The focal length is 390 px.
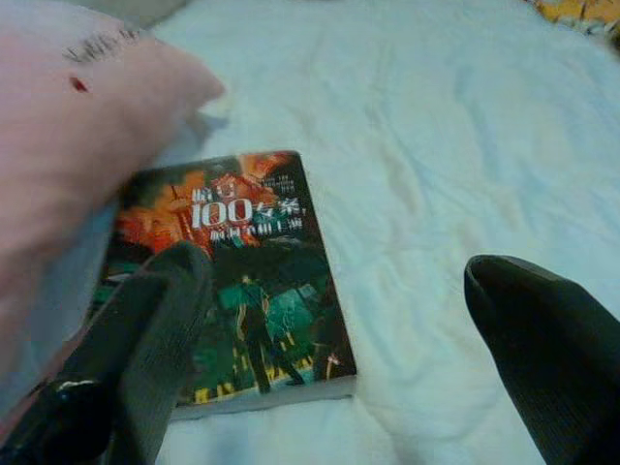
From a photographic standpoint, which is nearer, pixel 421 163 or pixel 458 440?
pixel 458 440

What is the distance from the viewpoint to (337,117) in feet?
1.427

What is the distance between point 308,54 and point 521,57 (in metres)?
0.333

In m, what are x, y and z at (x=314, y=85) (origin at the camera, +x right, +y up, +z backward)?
(0.006, 0.184, -0.507)

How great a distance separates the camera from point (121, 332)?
2.45 inches

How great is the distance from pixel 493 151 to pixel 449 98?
5.28 inches

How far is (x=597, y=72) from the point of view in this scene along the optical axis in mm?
560

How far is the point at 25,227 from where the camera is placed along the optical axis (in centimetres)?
18.0

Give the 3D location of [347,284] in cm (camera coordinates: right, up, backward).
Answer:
(2.4, -3.6, -25.0)

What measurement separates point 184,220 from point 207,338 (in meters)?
0.095

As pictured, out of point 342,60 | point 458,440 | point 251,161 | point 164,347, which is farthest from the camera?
point 342,60

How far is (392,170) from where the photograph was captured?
1.158 feet

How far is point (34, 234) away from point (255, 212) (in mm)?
131

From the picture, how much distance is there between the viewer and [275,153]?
326 millimetres

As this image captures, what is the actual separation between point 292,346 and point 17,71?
210mm

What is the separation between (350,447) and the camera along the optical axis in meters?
0.180

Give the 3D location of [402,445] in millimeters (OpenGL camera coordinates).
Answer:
(43, -101, -181)

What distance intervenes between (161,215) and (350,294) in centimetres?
14.1

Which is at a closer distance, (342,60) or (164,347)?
(164,347)

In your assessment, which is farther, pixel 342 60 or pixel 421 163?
pixel 342 60

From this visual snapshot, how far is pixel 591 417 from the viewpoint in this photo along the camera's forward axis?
61 millimetres

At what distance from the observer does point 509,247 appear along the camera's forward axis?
28.0 centimetres

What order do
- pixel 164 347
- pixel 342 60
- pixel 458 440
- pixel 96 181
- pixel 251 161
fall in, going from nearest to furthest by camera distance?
pixel 164 347
pixel 458 440
pixel 96 181
pixel 251 161
pixel 342 60
